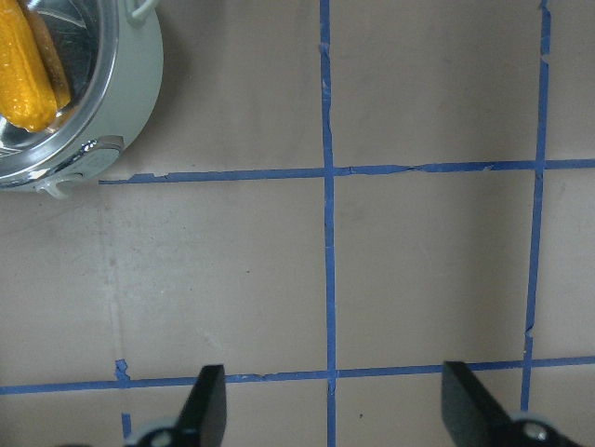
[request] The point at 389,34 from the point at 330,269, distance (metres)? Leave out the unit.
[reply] 0.259
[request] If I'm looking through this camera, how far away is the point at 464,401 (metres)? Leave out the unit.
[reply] 0.128
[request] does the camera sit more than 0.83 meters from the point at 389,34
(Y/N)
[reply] N
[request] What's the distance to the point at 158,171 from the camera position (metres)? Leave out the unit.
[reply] 0.463
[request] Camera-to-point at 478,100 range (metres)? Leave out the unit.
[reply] 0.463
